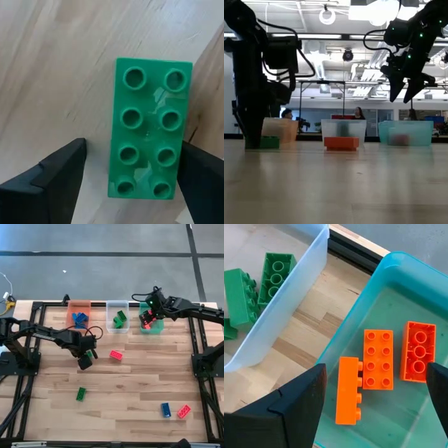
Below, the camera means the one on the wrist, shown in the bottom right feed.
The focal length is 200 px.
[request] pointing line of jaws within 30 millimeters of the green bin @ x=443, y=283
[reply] no
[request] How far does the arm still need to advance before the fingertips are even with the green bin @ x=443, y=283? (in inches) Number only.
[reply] 4.4
